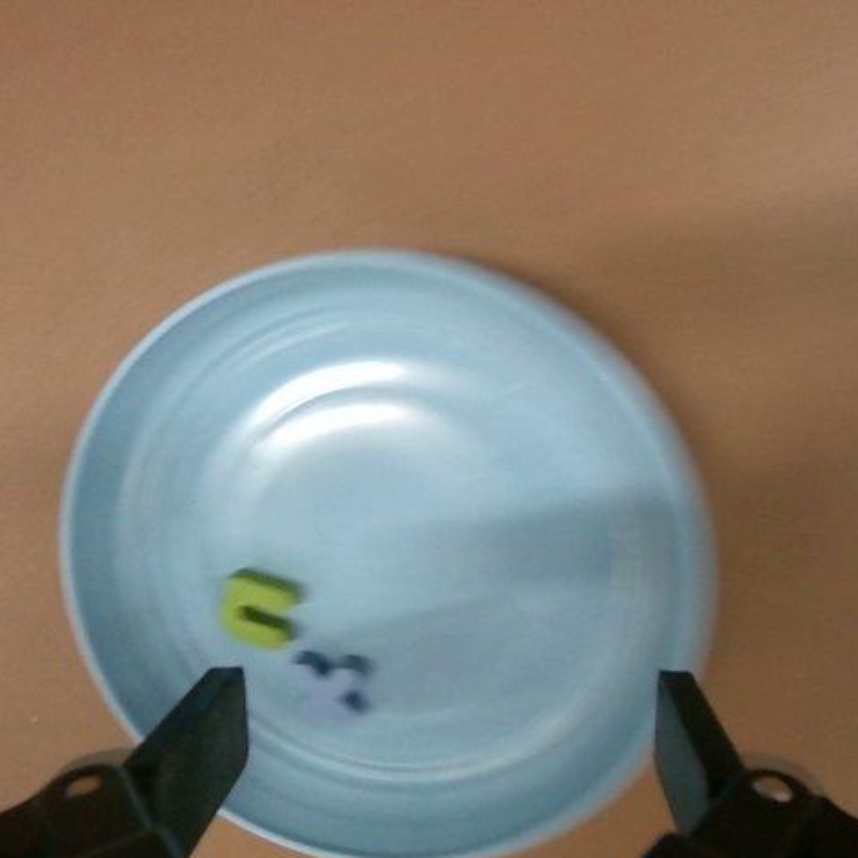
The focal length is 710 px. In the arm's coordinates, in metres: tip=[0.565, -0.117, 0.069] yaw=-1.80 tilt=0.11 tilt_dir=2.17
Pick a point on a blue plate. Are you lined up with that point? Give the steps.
Blue plate: pixel (389, 431)
Spot straight below the gripper: (480, 594)
Error right in the image ≈ -0.028 m
Error up in the image ≈ 0.055 m
Image right, in the arm's axes = (cos(yaw), sin(yaw)) = (cos(-1.80), sin(-1.80)) = (-0.227, -0.974)
Image up, in the arm's axes = (-sin(yaw), cos(yaw)) = (0.974, -0.227)
Move = error right · image right + error up · image up = -0.028 · (-0.227, -0.974) + 0.055 · (0.974, -0.227) = (0.060, 0.015) m
Target = tip + move = (0.565, -0.117) + (0.060, 0.015) = (0.625, -0.102) m
Length of the move = √(0.060² + 0.015²) = 0.062 m
Lined up (within 0.02 m)? 0.062 ≥ 0.02, so no
